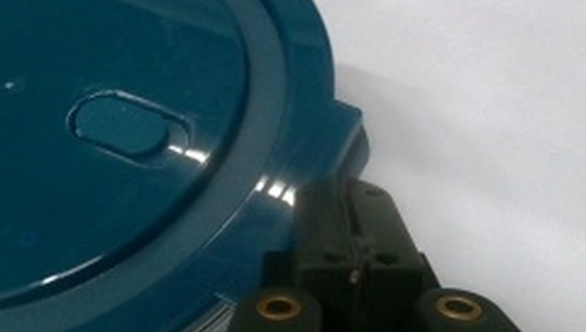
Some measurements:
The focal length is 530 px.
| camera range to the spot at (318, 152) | 11.4 centimeters |
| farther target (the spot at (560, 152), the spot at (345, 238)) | The spot at (560, 152) |
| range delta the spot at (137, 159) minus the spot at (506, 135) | -7.7 centimeters |
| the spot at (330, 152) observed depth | 11.4 centimeters |
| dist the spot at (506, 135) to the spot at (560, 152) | 1.9 centimeters |
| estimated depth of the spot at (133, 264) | 9.6 centimeters |
